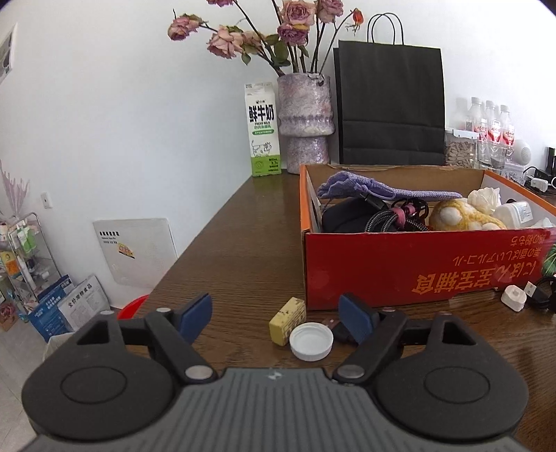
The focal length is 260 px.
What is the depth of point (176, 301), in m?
0.226
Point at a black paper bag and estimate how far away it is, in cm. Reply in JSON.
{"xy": [389, 88], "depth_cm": 47.7}
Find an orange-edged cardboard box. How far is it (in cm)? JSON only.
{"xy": [391, 269], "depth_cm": 17.2}
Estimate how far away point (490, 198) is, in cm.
21.3
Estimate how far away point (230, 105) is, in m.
0.647
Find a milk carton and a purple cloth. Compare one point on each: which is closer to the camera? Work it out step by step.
Milk carton: at (259, 95), depth ≈ 54.6 cm
Purple cloth: at (346, 184), depth ≈ 21.5 cm
Depths: 21.5 < 54.6
Closer: purple cloth
